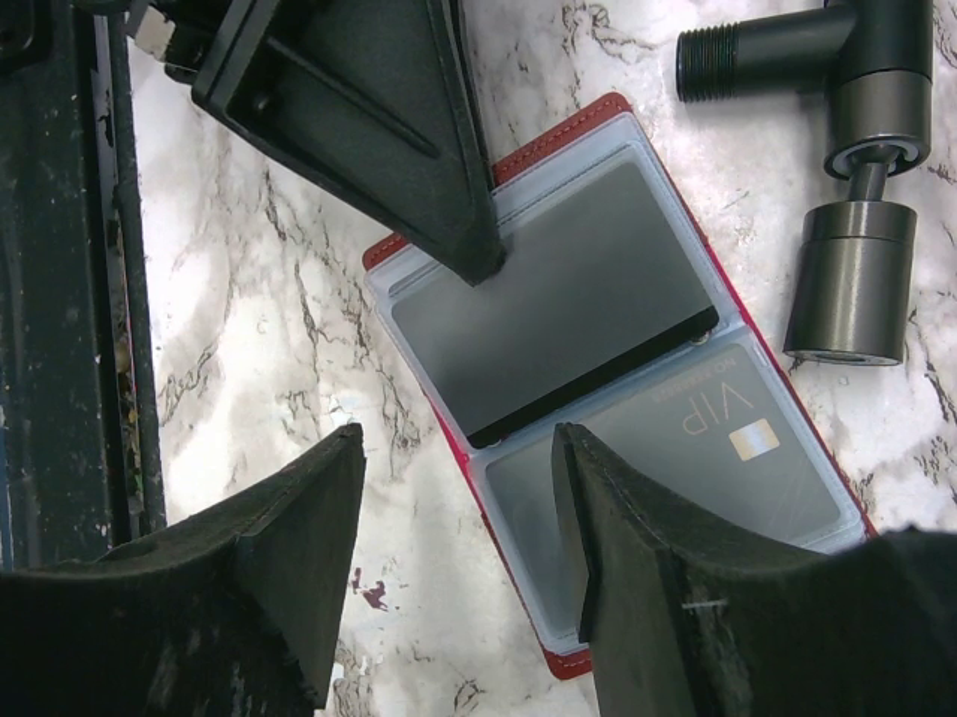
(1) Left or right: where is the grey VIP card seen at (706, 432) relative to the jaws?
Solution: Right.
(2) Determine the left-right offset of the card holder seen at (613, 327) from the fingertips. (Unit: cm) Roughly is fine. Spell it out.
Solution: Four centimetres right.
(3) How far forward of the tool tip is the card holder seen at (613, 327), along the tool axis? (Unit: cm) Roughly is fine. Spell it out.
Solution: Four centimetres.
